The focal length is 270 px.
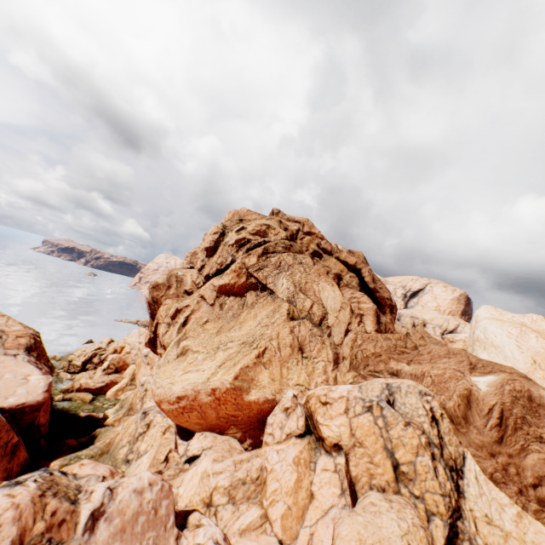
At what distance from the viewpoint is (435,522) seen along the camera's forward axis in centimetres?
1586

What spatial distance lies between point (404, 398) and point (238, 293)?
1861 centimetres

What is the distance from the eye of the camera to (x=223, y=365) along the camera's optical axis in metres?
24.6

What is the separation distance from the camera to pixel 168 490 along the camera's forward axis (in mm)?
14797

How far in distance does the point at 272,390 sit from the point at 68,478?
1475cm

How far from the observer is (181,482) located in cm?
2020

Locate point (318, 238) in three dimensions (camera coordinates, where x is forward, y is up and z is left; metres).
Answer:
(39.00, 4.81, -6.64)

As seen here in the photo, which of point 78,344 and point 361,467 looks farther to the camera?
point 78,344

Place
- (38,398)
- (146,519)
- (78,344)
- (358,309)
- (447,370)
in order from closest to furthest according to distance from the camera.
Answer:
1. (146,519)
2. (447,370)
3. (38,398)
4. (358,309)
5. (78,344)

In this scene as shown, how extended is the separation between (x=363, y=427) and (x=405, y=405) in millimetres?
3724

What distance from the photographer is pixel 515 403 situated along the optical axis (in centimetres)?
1909

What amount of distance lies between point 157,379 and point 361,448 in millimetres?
17793

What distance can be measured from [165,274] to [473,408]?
43176 mm

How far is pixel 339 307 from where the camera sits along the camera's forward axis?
31.6m

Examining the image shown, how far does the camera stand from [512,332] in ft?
96.5

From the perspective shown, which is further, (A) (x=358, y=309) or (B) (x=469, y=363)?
(A) (x=358, y=309)

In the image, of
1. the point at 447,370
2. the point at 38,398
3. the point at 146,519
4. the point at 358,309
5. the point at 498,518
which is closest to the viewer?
the point at 146,519

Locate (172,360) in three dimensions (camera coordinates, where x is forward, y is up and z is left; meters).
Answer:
(26.34, -8.52, 9.67)

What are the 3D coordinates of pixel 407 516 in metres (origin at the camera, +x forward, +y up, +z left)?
(14.59, -13.07, -7.23)

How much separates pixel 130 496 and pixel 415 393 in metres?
19.2

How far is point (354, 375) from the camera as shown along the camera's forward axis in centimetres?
2514

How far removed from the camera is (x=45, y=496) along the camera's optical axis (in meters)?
11.3

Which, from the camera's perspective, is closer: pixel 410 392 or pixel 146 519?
pixel 146 519
